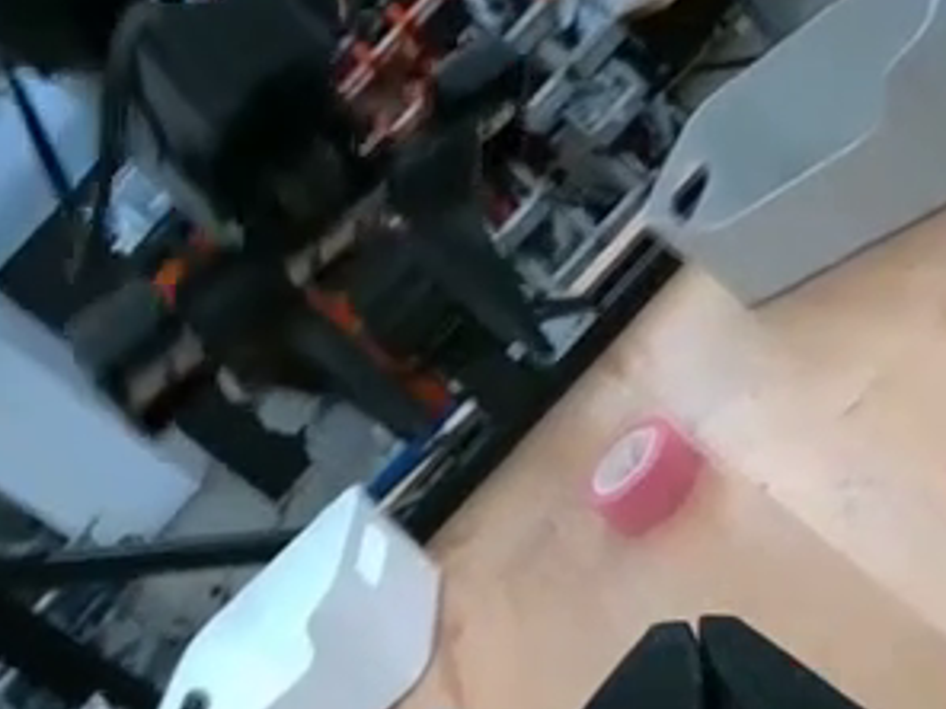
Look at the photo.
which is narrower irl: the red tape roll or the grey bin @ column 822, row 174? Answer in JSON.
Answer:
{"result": "red tape roll"}
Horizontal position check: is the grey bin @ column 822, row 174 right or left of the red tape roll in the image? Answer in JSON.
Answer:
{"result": "right"}
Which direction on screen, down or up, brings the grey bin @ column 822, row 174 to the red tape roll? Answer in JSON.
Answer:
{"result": "down"}
